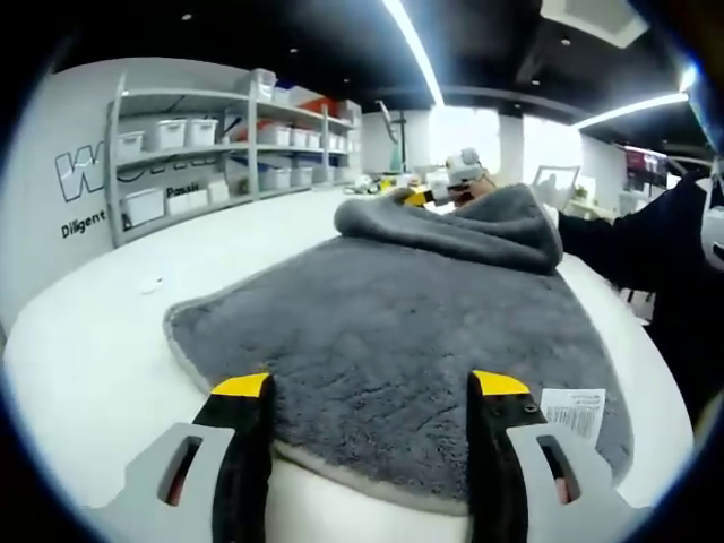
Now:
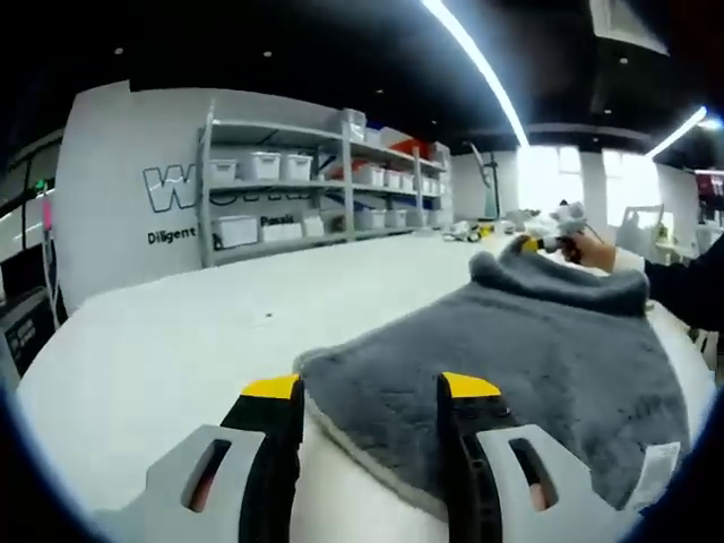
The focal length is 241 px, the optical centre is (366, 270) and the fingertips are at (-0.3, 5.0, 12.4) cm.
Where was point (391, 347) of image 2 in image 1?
[257, 295]
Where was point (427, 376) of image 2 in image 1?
[294, 320]
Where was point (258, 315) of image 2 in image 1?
[150, 282]
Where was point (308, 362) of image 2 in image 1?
[178, 313]
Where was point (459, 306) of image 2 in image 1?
[325, 255]
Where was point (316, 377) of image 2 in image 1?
[186, 327]
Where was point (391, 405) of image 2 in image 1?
[253, 348]
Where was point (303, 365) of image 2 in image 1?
[173, 317]
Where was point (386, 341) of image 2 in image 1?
[252, 289]
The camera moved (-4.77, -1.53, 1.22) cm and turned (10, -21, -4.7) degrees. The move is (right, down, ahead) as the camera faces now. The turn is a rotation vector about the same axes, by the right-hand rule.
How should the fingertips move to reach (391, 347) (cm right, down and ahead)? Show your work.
Same point in image 1: (257, 295)
Lens distortion: too large to triangulate
Estimated depth ≈ 21.8 cm
Right of the camera ≈ 2.4 cm
Down from the camera ≈ 7.3 cm
From the fingertips = (right, down, depth) - fingertips = (2.4, 7.3, 21.8) - (-0.3, 5.0, 12.4) = (2.7, 2.3, 9.4) cm
If I closed now, would that point be between the fingertips? no
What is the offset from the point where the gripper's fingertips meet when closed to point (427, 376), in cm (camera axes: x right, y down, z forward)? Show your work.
Same point in image 1: (294, 320)
Lens distortion: too large to triangulate
Estimated depth ≈ 17.0 cm
Right of the camera ≈ 4.7 cm
Down from the camera ≈ 8.2 cm
From the fingertips = (right, down, depth) - fingertips = (4.7, 8.2, 17.0) - (-0.3, 5.0, 12.4) = (5.0, 3.2, 4.6) cm
If I closed now, would that point be between the fingertips? no
